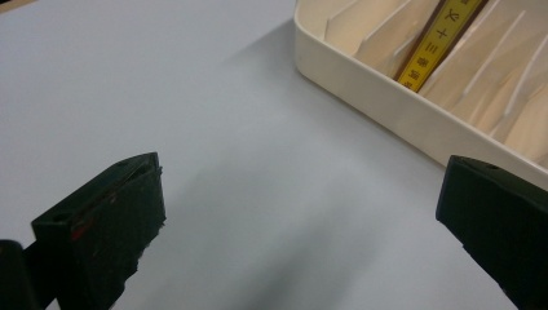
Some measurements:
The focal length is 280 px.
Who is nearer to the camera, pixel (x=197, y=44) or pixel (x=481, y=123)? Reply in plain English.

Of pixel (x=481, y=123) and pixel (x=197, y=44), the one nearer the lens is pixel (x=481, y=123).

Say how far pixel (x=481, y=123) is from pixel (x=418, y=212). (in m) Reply in plain English.

Measured in 3D, the distance from pixel (x=481, y=123) to pixel (x=418, y=212) is 0.11 m.

How far does pixel (x=94, y=131) lie from the point of view of this shot (m)? Reply in plain English.

Pixel (x=94, y=131) appears at a camera distance of 0.22 m.

